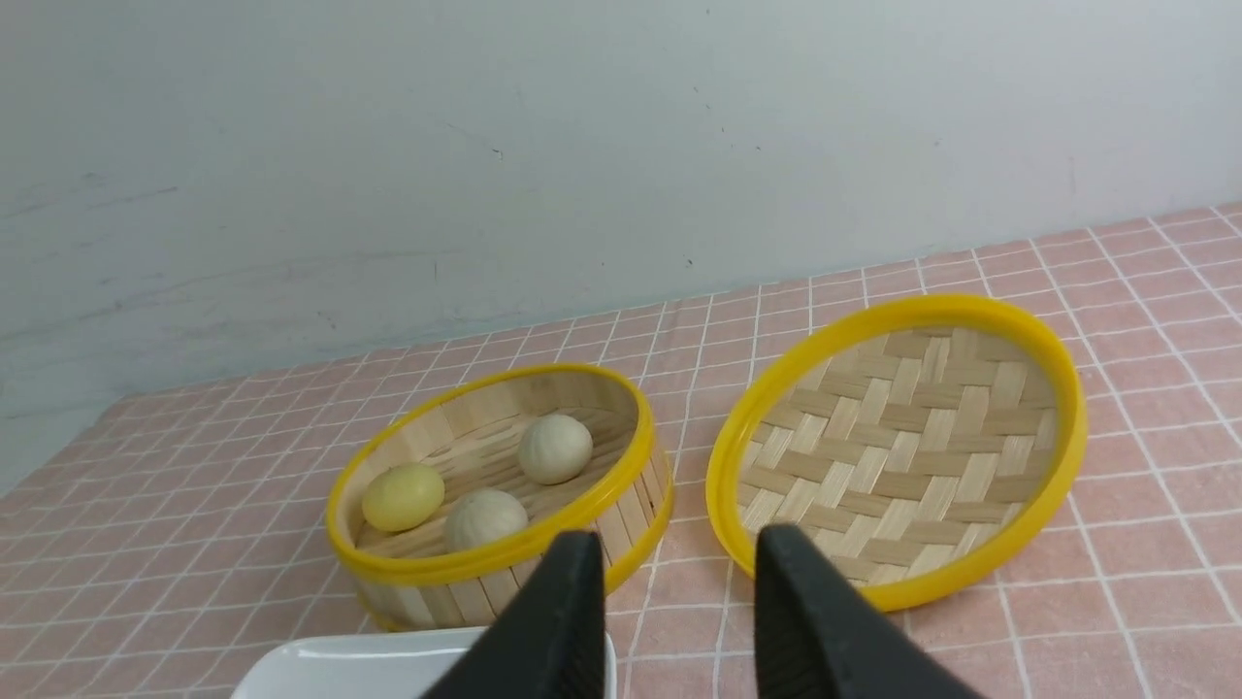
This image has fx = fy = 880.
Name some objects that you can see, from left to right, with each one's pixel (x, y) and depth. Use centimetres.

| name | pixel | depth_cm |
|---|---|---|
| yellow ball | [404, 496] | 58.9 |
| round wooden basket | [472, 433] | 69.8 |
| white ball | [480, 517] | 53.0 |
| white ball | [556, 448] | 59.1 |
| yellow rimmed woven basket | [920, 444] | 53.1 |

